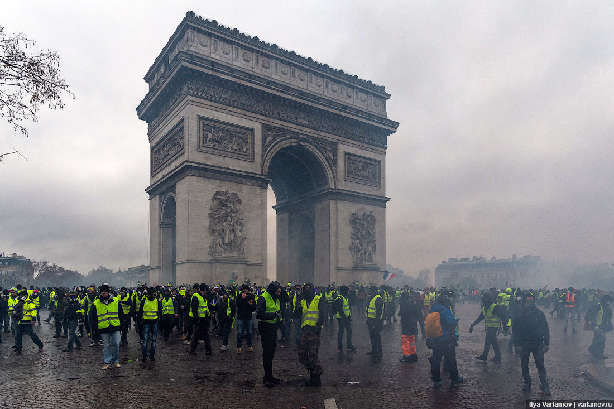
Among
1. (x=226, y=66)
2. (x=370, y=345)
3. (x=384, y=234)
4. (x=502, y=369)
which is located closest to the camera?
(x=502, y=369)

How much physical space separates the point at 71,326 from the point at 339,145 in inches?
1112

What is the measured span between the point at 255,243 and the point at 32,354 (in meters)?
19.4

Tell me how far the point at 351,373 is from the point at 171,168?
26.7 metres

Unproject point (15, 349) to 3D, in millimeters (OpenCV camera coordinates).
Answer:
(-9276, 4625, 14773)

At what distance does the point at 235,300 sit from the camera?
728 inches

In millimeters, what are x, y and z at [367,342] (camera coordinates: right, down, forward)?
(2166, 4930, 16578)

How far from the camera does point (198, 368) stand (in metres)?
11.3

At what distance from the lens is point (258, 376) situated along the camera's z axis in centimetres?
1027

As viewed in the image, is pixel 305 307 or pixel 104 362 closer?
pixel 305 307

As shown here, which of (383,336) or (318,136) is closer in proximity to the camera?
(383,336)

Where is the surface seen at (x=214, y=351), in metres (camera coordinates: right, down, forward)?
(-2.86, 4.52, 14.29)

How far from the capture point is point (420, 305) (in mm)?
14016

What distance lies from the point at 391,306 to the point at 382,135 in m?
23.3

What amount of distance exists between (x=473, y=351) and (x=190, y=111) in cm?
2392

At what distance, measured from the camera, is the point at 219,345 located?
15742 mm

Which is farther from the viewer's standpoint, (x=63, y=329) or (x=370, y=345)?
(x=63, y=329)

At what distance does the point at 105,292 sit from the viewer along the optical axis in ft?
35.8

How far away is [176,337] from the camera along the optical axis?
722 inches

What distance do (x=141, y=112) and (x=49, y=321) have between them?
19257 mm

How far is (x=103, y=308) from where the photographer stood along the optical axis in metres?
10.8

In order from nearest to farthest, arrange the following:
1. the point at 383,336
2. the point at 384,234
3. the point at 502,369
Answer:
the point at 502,369 → the point at 383,336 → the point at 384,234

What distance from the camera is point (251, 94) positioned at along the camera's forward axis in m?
34.4
